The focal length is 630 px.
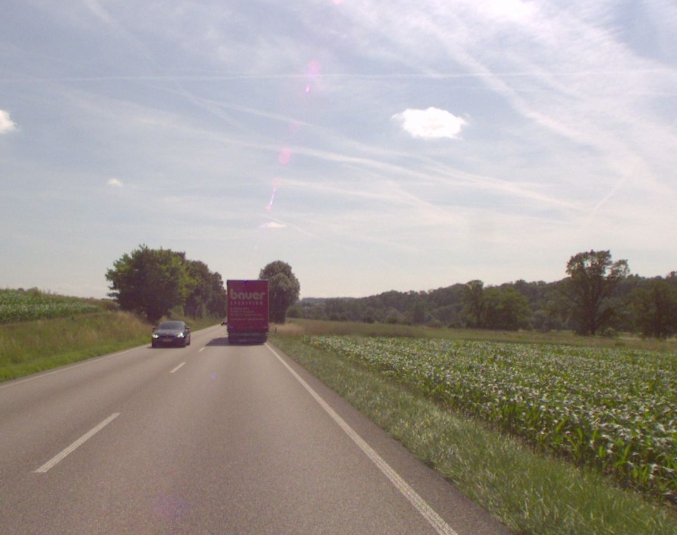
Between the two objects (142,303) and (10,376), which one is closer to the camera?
(10,376)

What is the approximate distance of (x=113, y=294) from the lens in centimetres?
6548

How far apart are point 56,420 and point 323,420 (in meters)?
4.08

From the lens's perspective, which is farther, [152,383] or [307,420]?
[152,383]

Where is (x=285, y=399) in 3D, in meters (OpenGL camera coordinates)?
(-1.05, -2.43, -11.55)

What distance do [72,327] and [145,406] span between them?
2673cm

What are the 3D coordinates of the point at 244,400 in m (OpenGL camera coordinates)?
(-1.81, -2.44, -11.33)

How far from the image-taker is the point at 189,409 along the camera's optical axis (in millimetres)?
10107

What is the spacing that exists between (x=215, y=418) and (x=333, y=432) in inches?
80.8

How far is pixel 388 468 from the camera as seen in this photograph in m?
6.35

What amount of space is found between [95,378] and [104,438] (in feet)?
28.1

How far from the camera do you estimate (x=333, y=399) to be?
461 inches

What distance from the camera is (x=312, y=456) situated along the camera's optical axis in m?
6.75

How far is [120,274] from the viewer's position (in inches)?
2686

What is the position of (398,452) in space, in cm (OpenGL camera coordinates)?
(62, -206, -712)

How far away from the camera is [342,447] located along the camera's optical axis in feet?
24.0

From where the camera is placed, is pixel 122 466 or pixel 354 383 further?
pixel 354 383

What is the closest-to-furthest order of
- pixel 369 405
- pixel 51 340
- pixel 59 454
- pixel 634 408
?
pixel 59 454 → pixel 369 405 → pixel 634 408 → pixel 51 340

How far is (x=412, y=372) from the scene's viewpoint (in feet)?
61.4

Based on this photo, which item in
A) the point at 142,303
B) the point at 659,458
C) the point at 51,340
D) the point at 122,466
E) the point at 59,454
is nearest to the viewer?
the point at 122,466

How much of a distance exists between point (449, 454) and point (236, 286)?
31.3 m

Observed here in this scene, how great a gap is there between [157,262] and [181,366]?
45.3 meters

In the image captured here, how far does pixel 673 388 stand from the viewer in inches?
782
